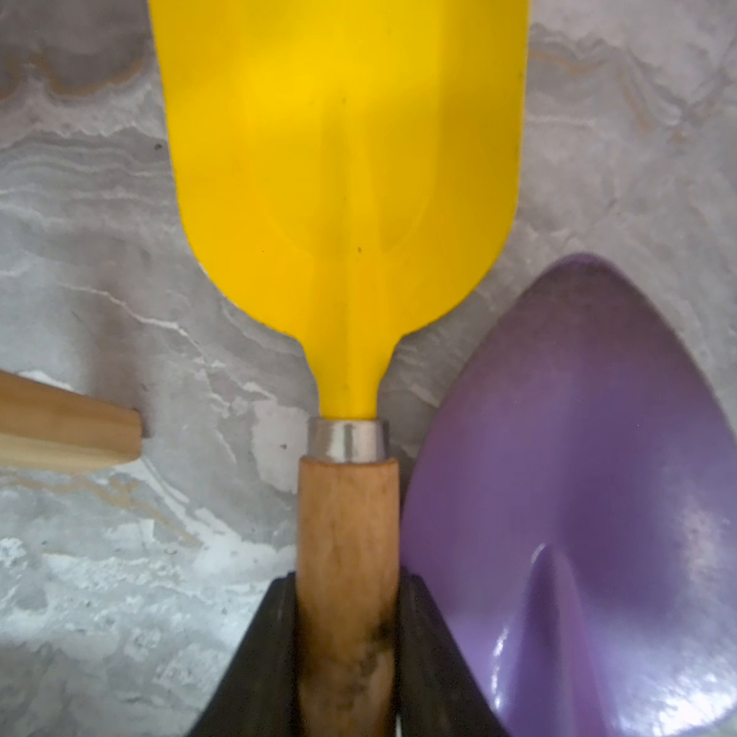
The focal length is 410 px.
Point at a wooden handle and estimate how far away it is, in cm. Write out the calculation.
Position in the image: (346, 569)
Edges: (297, 597), (396, 599)
Apparent span = √((396 - 297)² + (599 - 597)²) = 99 px
Physical span ≈ 1.9 cm
Distance = focal length × physical span / apparent span = 410 × 1.9 / 99 = 7.9 cm
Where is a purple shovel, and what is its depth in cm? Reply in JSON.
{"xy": [583, 528], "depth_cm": 9.1}
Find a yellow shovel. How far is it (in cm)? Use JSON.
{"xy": [346, 111], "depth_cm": 8.6}
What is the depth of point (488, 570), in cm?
9.4
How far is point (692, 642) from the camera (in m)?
0.09
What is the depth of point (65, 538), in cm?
11.1
